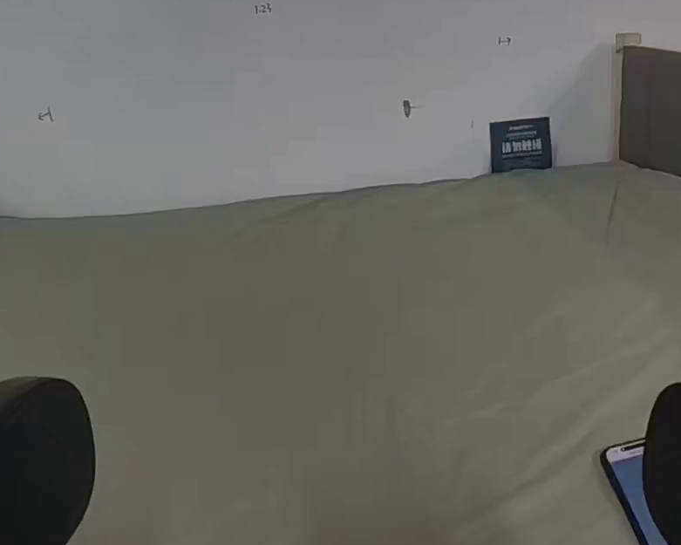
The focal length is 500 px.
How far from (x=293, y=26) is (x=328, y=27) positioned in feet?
0.283

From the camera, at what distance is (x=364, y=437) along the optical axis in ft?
1.735

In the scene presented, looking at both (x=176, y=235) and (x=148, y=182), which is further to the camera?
(x=148, y=182)

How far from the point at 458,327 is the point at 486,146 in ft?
2.435

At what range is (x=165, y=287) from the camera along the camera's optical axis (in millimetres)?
848

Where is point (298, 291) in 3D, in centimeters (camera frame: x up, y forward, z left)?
(-3.2, 80.4, 6.7)

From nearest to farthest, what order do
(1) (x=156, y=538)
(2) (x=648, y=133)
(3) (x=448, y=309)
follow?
(1) (x=156, y=538), (3) (x=448, y=309), (2) (x=648, y=133)

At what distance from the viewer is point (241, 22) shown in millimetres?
1075

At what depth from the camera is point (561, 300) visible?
680 mm

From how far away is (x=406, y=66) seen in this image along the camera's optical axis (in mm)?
1143

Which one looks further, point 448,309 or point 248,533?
point 448,309

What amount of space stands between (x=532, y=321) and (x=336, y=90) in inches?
30.64

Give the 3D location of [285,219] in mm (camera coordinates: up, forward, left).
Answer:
(115, 1090, 122)

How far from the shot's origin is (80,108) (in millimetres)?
1155

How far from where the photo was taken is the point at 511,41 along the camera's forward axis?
1118 mm

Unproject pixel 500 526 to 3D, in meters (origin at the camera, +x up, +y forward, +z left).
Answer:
(-0.240, 0.411, -0.138)

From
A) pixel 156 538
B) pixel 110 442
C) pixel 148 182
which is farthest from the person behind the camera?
pixel 148 182

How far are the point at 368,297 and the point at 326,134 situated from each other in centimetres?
59.3

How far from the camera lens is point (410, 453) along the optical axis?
0.503 meters

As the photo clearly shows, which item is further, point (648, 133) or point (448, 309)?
point (648, 133)

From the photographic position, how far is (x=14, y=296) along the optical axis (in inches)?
32.55

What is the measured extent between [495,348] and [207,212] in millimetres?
785

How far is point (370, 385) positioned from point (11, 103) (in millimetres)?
1232
